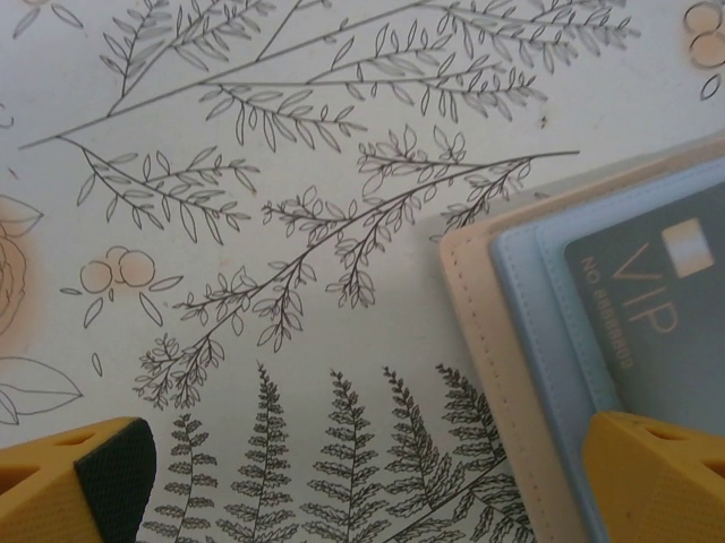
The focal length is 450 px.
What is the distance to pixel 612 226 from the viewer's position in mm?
97

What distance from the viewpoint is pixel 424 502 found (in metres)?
0.107

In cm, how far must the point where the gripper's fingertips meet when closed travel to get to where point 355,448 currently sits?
1.7

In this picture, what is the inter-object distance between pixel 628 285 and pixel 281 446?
0.088m

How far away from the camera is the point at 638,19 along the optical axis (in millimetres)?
109

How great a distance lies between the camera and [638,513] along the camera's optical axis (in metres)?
0.077

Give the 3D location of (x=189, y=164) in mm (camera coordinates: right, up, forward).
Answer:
(-42, 27, 111)

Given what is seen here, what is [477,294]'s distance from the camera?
0.105m

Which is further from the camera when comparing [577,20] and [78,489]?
[577,20]

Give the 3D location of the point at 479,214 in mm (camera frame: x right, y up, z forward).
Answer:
(30, 14, 109)

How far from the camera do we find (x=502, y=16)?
0.110 m

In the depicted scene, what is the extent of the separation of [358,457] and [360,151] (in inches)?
2.96

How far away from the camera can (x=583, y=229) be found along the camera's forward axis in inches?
3.81

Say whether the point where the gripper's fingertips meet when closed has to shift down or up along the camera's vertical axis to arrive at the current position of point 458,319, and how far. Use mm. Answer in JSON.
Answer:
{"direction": "up", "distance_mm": 23}

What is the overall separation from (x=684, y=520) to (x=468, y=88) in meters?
0.096

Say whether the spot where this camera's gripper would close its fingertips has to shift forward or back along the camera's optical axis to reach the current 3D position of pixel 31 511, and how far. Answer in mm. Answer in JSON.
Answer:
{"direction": "back", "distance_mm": 31}

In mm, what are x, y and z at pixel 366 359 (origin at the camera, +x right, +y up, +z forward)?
(2, -21, 109)

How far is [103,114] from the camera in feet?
0.369

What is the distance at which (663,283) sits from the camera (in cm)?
9.6

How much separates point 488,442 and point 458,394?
1.4 cm

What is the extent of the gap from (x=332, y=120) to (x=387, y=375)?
64mm

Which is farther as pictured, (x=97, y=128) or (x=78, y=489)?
(x=97, y=128)

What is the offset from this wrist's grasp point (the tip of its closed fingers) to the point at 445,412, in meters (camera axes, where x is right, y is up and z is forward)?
(0.019, 0.001, 0.014)
